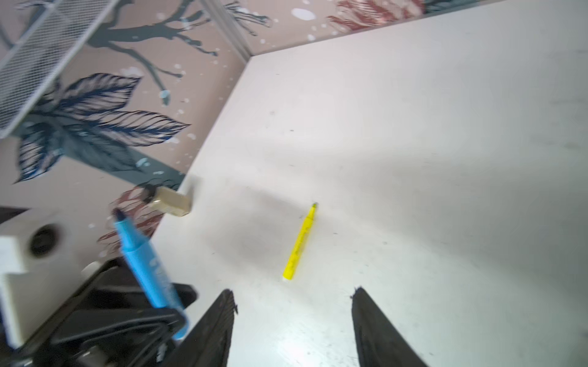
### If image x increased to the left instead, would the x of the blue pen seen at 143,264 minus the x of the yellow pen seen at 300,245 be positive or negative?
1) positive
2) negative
1

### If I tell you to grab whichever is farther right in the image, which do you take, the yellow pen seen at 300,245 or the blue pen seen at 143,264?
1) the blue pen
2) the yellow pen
2

